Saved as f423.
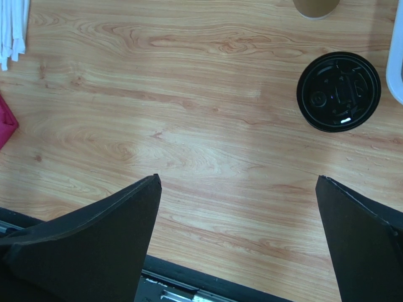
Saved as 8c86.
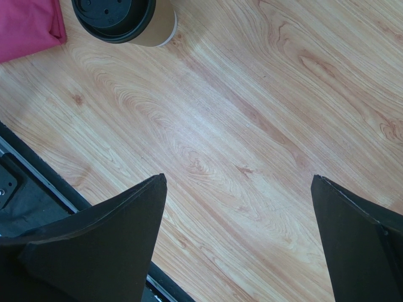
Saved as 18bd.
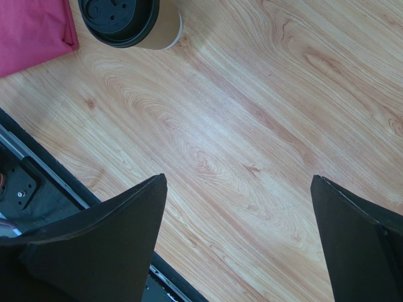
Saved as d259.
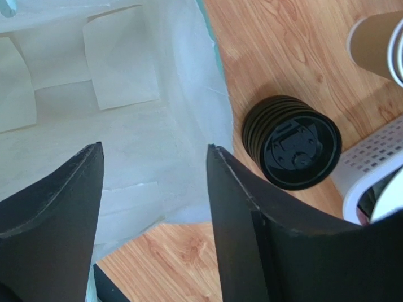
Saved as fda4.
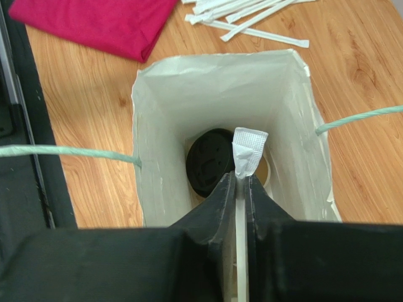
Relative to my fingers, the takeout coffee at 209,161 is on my left.
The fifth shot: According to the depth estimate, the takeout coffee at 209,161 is 32.4 cm from the camera.
